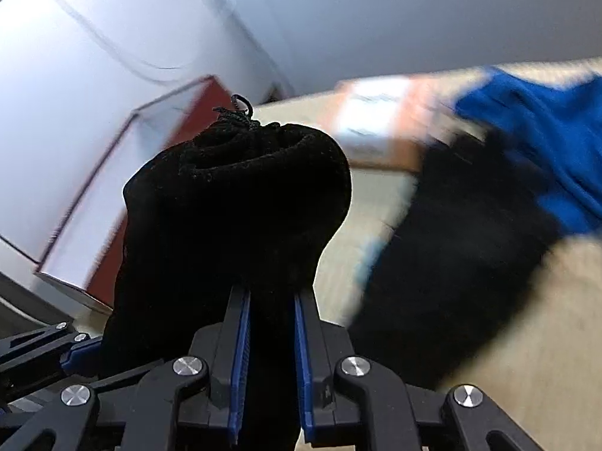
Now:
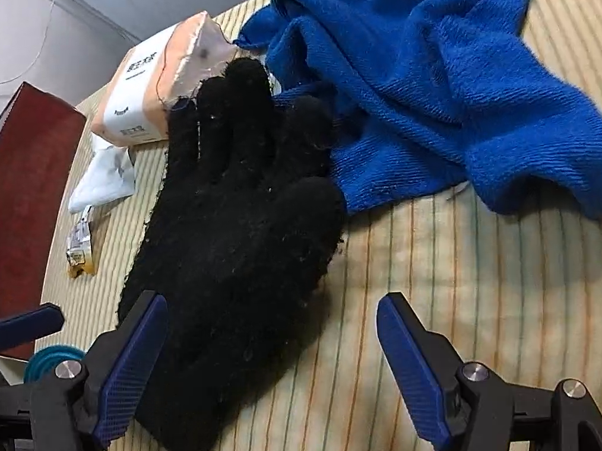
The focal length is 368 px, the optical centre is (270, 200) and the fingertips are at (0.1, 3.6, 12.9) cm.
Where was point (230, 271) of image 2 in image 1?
[484, 264]
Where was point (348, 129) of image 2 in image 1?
[545, 188]
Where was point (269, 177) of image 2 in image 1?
[506, 209]
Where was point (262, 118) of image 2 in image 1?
[499, 170]
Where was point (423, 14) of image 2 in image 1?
[587, 125]
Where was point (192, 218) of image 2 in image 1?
[441, 228]
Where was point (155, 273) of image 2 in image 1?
[408, 264]
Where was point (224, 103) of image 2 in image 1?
[471, 154]
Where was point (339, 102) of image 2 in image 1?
[544, 170]
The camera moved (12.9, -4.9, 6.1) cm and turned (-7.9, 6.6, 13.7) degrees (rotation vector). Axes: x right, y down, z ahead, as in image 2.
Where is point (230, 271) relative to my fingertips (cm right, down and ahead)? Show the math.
In image 1: (484, 264)
Lens distortion: too large to triangulate
Depth by eye: about 14.2 cm
Right of the camera = (x - centre x) * depth / focal length = (230 - 270) * 14.2 / 368 = -1.5 cm
Down from the camera = (y - centre y) * depth / focal length = (271 - 200) * 14.2 / 368 = 2.7 cm
Offset = (right, down, depth) - fingertips = (-1.5, 2.7, 14.2) - (0.1, 3.6, 12.9) = (-1.6, -0.9, 1.3) cm
If I closed now, would that point be between the fingertips? maybe
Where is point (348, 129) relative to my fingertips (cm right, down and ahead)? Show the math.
In image 1: (545, 188)
Lens distortion: too large to triangulate
Depth by eye: about 16.8 cm
Right of the camera: about 3.7 cm
Down from the camera: about -3.3 cm
Offset = (right, down, depth) - fingertips = (3.7, -3.3, 16.8) - (0.1, 3.6, 12.9) = (3.6, -6.9, 3.9) cm
If I closed now, would that point be between the fingertips? no
